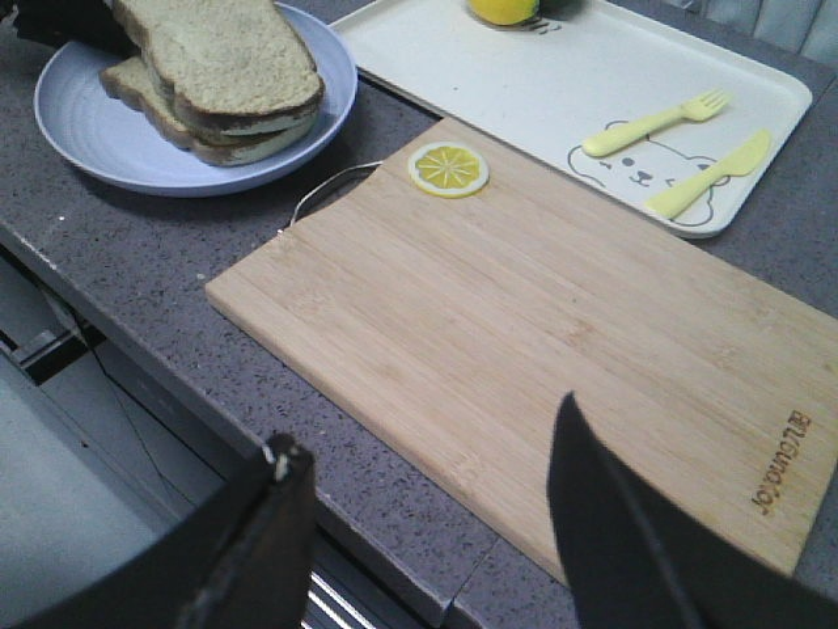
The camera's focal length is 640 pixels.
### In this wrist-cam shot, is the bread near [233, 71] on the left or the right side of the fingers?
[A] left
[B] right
A

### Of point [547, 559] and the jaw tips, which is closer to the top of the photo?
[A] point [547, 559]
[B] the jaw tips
B

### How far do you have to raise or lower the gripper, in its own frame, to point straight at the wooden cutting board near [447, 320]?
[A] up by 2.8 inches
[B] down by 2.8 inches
B

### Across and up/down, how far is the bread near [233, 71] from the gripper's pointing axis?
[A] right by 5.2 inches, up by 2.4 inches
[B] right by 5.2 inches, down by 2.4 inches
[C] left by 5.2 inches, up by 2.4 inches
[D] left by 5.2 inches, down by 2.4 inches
C

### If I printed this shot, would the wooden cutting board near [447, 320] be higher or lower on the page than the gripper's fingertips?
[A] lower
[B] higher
B

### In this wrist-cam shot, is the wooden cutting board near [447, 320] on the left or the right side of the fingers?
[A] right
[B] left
A

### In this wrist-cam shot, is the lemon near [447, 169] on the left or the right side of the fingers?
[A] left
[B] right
B

